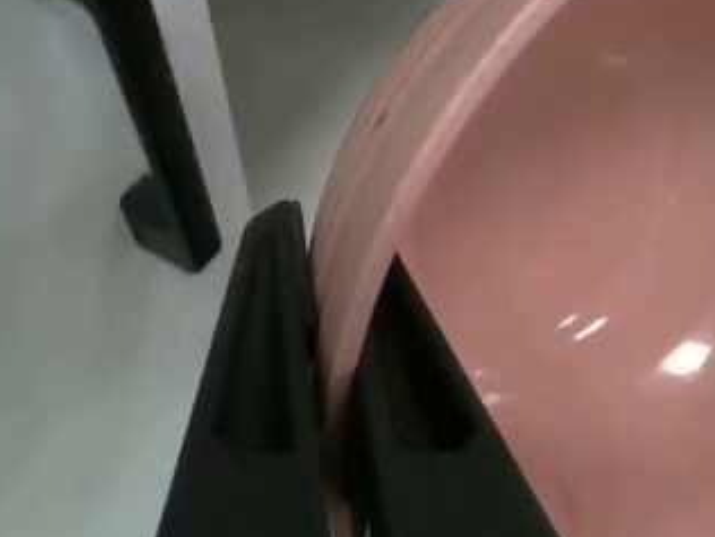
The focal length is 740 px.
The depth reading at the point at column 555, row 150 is 15 centimeters.
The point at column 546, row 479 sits 17 centimeters from the camera.
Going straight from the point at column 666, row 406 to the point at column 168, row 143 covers 13 centimeters.
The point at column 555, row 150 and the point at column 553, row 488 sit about 7 centimeters from each other.
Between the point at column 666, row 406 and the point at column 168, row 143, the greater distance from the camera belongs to the point at column 666, row 406.
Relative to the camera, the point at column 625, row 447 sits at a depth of 18 centimeters.
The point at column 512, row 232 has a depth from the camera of 16 centimeters.
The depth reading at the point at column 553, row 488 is 17 centimeters.
